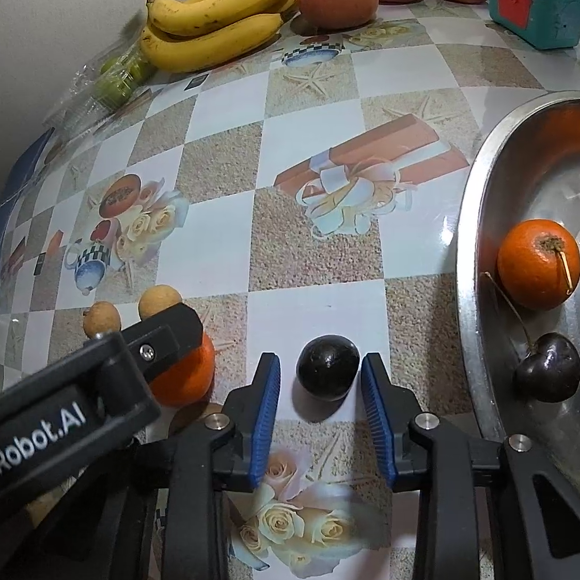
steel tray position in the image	(474, 216)
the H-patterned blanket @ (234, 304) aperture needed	not in the image
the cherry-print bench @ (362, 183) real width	cherry-print bench not visible
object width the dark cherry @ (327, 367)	23 mm
